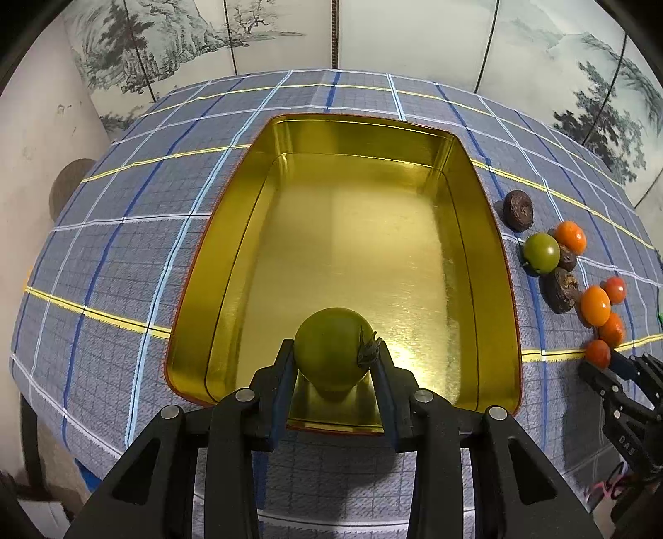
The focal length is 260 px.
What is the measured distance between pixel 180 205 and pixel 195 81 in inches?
44.38

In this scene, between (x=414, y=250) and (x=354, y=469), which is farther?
(x=414, y=250)

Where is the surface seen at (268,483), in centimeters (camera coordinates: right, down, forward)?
(-3.8, 12.0, 11.1)

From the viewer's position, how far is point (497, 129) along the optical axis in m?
0.306

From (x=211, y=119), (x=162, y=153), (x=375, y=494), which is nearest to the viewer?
(x=375, y=494)

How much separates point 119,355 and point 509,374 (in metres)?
0.265

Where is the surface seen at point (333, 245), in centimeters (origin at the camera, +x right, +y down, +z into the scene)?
(0.1, -2.6, 18.6)

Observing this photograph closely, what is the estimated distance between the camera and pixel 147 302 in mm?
164

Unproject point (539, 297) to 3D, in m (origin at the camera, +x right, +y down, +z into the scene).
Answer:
(0.180, 0.015, 0.166)

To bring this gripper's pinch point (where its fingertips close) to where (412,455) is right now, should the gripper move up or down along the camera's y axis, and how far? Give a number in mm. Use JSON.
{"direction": "down", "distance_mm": 69}

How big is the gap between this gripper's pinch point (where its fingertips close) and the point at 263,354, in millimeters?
47

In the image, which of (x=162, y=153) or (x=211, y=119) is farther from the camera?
(x=211, y=119)

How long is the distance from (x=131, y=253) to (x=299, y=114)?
8.05 inches

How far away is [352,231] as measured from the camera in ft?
0.629

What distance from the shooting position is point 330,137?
21.5 cm

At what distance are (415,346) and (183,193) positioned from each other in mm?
254

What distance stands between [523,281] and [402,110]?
28.9 centimetres

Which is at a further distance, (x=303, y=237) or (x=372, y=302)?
(x=303, y=237)

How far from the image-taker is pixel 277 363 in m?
0.097

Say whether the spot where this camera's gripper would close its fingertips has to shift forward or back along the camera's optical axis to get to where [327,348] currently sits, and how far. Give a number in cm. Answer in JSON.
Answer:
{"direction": "back", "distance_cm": 2.7}

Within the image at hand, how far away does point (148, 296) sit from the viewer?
0.548 ft

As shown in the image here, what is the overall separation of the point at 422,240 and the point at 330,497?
191mm

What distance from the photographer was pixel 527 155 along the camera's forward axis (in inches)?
10.91

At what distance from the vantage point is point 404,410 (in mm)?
72

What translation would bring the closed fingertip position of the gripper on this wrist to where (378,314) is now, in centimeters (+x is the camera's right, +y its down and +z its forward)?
(3.0, -1.3, 3.1)

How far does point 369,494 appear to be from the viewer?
109mm

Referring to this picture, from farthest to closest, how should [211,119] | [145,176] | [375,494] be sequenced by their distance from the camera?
[211,119] > [145,176] > [375,494]
